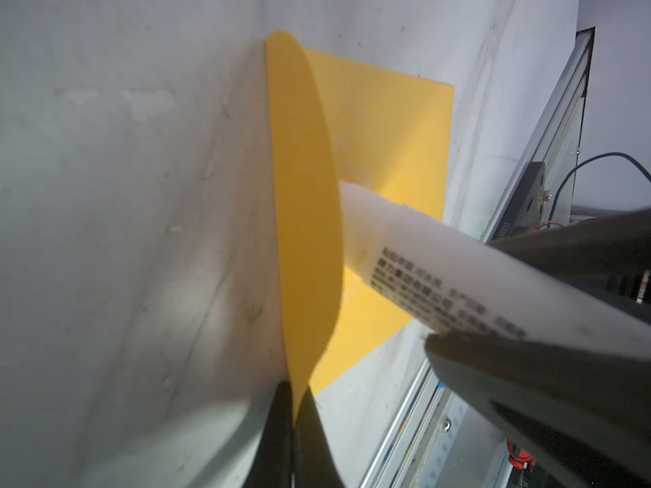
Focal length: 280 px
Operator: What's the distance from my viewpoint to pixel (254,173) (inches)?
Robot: It's 3 inches away.
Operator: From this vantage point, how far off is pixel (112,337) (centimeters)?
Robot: That's 6 centimeters.
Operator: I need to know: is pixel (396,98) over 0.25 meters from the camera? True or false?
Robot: False
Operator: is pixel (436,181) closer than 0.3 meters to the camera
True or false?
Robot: True
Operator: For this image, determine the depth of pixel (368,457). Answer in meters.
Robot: It's about 0.16 meters away.
